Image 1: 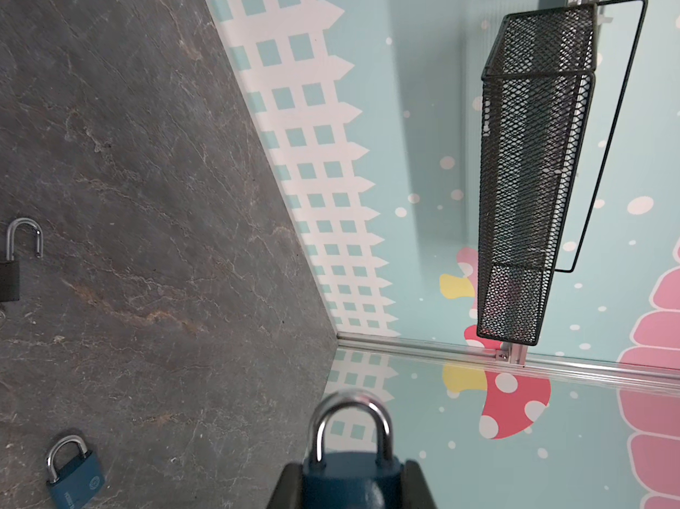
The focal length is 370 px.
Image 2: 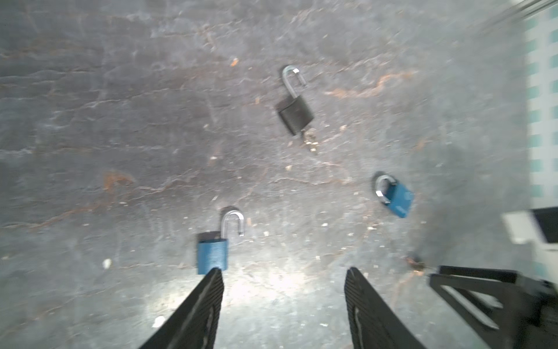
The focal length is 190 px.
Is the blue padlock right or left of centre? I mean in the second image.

right

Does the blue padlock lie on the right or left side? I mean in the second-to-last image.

left

